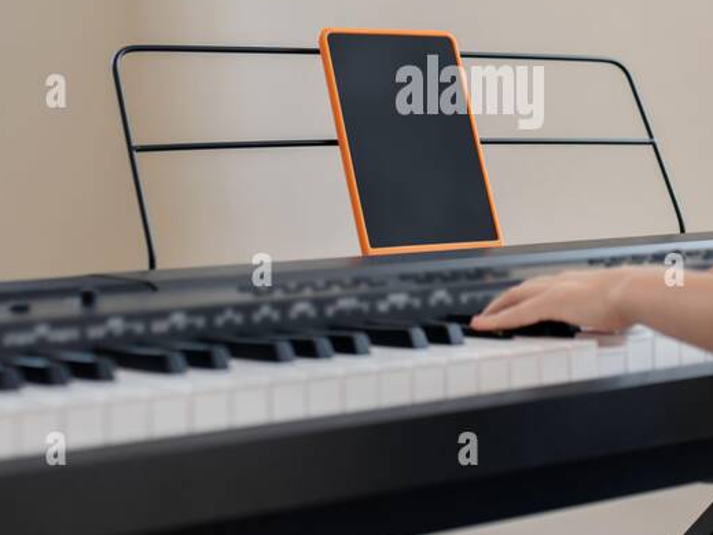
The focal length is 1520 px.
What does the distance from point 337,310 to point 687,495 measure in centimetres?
258

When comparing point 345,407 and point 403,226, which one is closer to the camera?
point 345,407

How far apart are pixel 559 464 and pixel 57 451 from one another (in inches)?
14.1

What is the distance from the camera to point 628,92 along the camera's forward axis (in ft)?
12.6

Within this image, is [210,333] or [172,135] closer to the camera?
[210,333]

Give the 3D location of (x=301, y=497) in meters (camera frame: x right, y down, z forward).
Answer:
(-0.03, 0.14, 0.94)

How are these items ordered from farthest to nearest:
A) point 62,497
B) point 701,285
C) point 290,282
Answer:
point 290,282
point 701,285
point 62,497

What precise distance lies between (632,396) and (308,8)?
3.83 meters

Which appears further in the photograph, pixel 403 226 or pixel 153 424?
pixel 403 226

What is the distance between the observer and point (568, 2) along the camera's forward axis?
3839 millimetres

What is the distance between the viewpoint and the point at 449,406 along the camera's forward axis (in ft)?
3.28

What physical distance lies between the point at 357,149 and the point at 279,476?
68 cm

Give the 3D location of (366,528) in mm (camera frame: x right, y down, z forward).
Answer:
(7, 165, 982)

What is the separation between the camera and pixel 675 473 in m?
1.13

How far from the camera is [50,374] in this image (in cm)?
94

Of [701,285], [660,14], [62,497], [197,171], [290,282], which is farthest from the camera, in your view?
[197,171]

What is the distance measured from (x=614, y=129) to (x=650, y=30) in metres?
0.29

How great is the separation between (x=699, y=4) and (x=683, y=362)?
2.57m

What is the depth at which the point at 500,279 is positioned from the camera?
1.33m

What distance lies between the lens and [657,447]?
3.61ft

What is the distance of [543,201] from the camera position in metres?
3.98

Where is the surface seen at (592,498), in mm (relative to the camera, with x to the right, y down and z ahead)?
(167, 162, 1075)

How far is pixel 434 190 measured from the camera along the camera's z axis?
5.24ft
